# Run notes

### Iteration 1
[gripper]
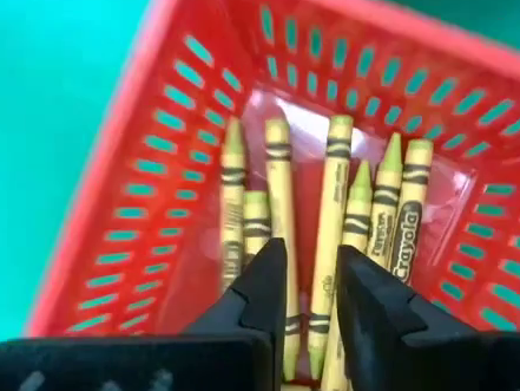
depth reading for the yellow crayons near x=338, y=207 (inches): 5

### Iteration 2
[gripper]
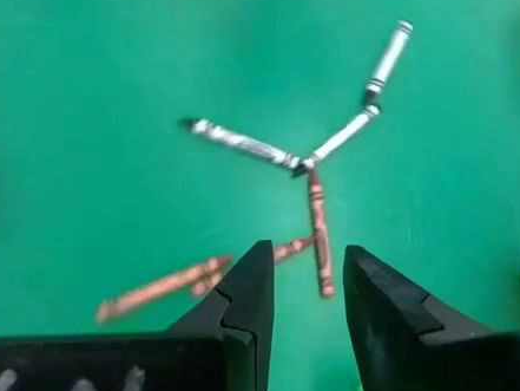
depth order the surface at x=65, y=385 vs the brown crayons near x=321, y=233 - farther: brown crayons near x=321, y=233
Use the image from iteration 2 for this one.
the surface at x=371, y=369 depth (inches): 3
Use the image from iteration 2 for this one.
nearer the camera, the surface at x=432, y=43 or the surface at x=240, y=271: surface at x=240, y=271
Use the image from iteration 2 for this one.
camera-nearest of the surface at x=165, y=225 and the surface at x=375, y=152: surface at x=165, y=225
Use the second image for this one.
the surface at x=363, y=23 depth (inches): 13
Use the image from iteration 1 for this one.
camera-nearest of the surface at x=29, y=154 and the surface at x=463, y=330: surface at x=463, y=330
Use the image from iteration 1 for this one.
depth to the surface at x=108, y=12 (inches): 6
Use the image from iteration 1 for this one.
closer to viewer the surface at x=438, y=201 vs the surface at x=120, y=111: surface at x=120, y=111
